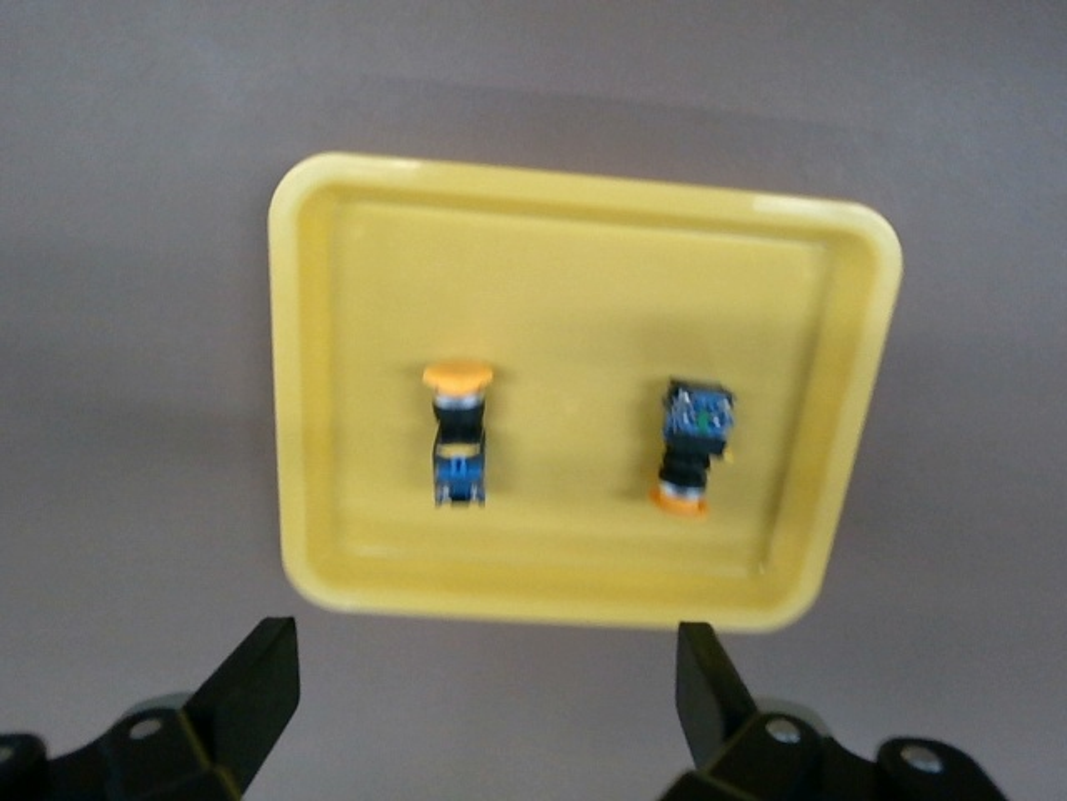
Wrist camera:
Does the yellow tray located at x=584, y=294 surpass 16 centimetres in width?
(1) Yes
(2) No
1
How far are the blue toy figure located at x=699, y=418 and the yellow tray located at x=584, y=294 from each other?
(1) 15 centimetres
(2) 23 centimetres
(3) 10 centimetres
3
